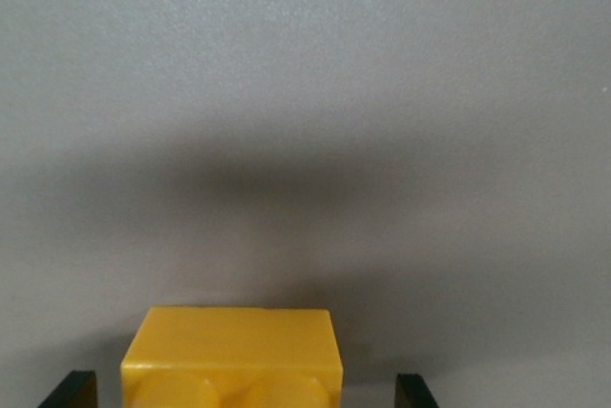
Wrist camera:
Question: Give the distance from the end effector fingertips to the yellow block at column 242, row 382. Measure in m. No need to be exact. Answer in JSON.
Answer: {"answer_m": 0.02}

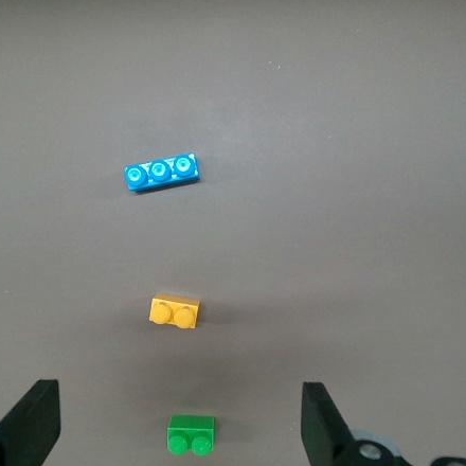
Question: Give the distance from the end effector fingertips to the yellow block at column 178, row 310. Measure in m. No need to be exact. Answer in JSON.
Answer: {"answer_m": 0.38}

